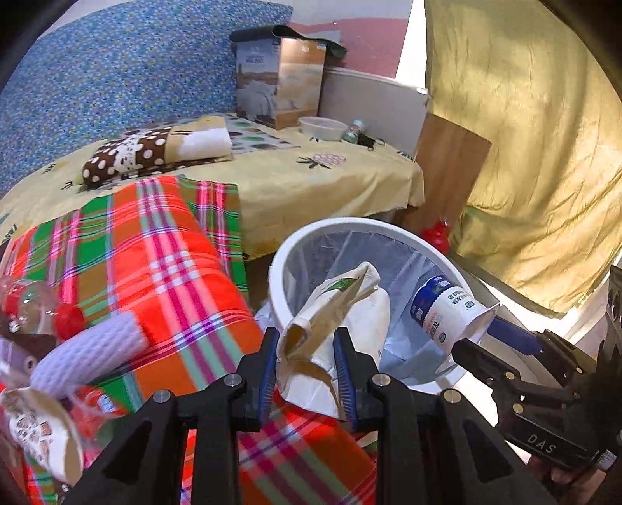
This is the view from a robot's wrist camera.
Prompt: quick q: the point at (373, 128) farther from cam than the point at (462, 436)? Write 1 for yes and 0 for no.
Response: 1

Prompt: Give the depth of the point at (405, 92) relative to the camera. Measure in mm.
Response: 745

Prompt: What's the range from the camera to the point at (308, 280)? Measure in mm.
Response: 330

